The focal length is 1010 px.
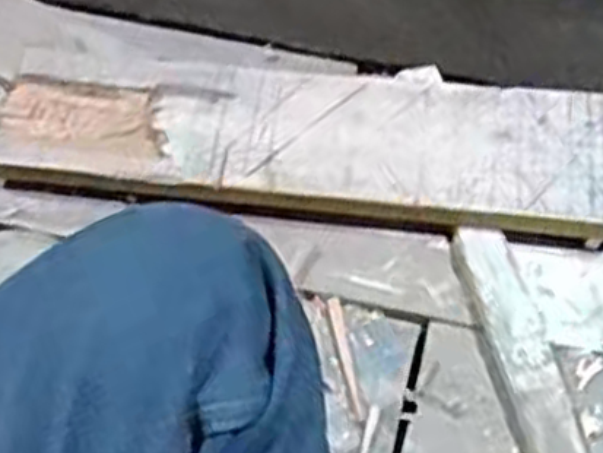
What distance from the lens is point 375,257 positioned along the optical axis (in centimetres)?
74.0

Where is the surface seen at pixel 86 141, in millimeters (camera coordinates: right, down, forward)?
(-166, -66, 775)

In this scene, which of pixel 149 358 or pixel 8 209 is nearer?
pixel 149 358

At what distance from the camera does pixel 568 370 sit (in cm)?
68.4

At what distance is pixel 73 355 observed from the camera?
0.428 metres

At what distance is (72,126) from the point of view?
0.781m

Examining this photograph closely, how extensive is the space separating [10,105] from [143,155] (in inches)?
5.29

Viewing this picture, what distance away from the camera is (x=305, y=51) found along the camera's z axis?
2.821ft

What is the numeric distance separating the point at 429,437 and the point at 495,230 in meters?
0.163

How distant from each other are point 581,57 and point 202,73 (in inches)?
11.51

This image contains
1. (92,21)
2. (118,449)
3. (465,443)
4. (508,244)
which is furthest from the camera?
(92,21)

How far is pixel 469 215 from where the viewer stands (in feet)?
2.406

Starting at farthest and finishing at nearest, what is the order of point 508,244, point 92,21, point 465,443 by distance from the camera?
point 92,21
point 508,244
point 465,443

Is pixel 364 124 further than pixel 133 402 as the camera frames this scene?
Yes

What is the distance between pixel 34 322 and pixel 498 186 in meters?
0.395

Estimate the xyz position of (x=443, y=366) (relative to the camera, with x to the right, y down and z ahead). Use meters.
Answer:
(0.097, 0.096, 0.700)

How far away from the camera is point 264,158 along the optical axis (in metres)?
0.745

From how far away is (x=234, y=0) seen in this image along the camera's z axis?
2.757 feet

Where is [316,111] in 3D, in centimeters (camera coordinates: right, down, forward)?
(1.1, -8.8, 76.9)

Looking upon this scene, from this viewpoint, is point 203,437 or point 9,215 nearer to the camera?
point 203,437

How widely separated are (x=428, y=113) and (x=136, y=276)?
1.240 feet

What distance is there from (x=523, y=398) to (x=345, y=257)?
160 millimetres

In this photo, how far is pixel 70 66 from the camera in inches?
31.50
